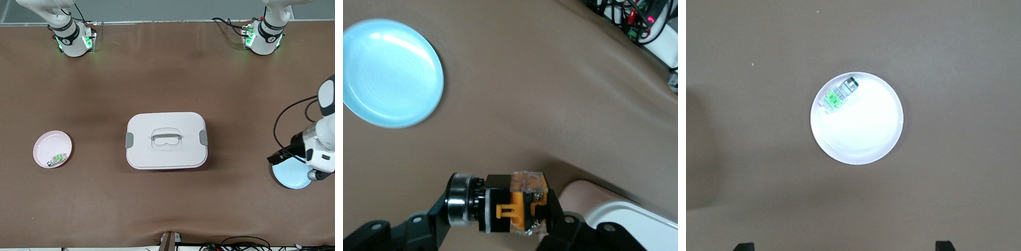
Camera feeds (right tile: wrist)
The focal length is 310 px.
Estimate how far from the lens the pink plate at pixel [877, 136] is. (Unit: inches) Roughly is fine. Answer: 24 in
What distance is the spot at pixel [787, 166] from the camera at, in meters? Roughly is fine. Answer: 0.64 m
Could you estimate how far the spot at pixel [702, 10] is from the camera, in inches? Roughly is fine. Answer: 25 in
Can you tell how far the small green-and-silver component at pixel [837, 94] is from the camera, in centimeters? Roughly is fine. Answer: 60 cm
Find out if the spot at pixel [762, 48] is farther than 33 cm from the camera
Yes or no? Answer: yes
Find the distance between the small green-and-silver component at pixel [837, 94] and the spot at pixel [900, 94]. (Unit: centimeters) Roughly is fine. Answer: 13 cm
